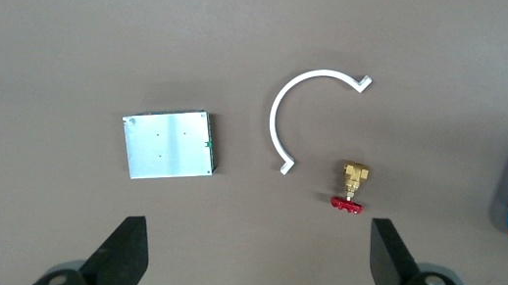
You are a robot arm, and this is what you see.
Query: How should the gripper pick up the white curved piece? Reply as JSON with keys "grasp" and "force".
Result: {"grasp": "pinch across the thin curved band", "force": "gentle"}
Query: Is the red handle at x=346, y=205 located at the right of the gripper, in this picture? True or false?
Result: True
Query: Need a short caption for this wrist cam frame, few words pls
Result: Assorted hardware parts on a plain surface
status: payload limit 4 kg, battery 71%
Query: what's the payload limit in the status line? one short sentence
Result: The payload limit is 4 kg.
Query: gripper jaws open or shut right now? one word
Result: Open
